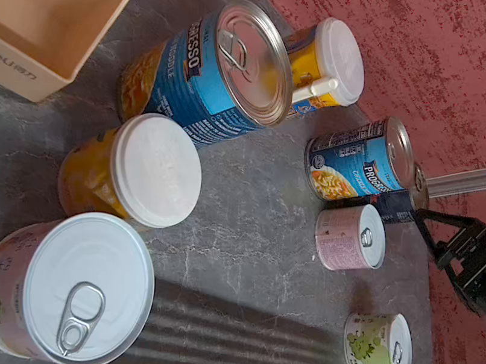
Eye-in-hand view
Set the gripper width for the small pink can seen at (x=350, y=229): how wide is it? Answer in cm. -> around 9.0 cm
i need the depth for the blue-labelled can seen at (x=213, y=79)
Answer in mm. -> around 260 mm
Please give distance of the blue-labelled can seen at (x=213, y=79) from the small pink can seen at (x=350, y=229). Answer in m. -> around 0.304 m
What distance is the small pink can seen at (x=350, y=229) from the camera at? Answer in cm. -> around 49.8 cm
